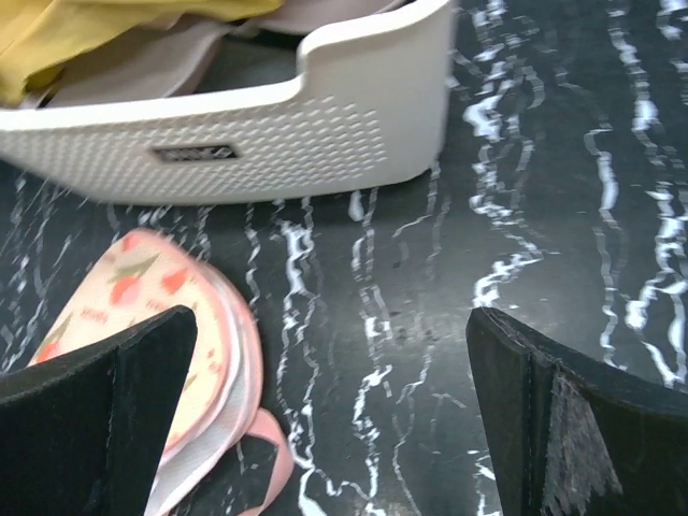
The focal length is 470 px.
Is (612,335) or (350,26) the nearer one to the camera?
(350,26)

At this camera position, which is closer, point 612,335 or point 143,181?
point 612,335

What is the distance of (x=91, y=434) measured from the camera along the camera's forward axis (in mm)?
89

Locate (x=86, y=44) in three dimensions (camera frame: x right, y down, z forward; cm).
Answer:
(-15.7, -13.0, 28.7)

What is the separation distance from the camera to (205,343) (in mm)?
346

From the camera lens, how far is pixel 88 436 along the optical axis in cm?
8.8

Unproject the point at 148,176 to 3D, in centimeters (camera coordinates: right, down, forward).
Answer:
(-14.5, -6.0, 34.9)

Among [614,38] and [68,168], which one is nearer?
[68,168]

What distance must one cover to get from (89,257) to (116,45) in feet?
0.642

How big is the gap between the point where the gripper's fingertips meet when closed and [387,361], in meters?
0.212

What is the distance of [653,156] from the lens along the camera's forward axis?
0.352m

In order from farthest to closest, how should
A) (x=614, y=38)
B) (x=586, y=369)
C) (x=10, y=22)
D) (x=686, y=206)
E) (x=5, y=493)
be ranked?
1. (x=614, y=38)
2. (x=686, y=206)
3. (x=10, y=22)
4. (x=586, y=369)
5. (x=5, y=493)

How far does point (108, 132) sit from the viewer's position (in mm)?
283

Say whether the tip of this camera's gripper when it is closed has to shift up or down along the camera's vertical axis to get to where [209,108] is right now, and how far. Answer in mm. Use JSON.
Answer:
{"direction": "up", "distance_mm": 98}

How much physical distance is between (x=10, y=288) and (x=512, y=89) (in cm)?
48.1

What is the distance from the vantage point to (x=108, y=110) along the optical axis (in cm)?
25.9

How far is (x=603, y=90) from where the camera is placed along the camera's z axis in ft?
1.224

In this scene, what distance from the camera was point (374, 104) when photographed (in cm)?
26.2

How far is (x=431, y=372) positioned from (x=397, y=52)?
8.74 inches

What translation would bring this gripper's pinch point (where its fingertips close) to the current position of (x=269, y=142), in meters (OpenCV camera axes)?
(-0.042, -0.091, 0.145)

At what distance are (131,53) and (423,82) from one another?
193 millimetres

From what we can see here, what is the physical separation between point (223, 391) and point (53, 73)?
0.248 m

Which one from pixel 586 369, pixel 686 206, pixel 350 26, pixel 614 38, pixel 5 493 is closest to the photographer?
pixel 5 493

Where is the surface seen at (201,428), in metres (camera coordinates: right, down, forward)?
(-0.100, 0.120, 0.329)

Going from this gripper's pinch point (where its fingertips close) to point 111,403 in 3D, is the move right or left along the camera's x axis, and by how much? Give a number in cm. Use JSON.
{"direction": "left", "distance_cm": 4.3}

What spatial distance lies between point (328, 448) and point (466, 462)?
0.324ft

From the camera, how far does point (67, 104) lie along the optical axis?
318mm
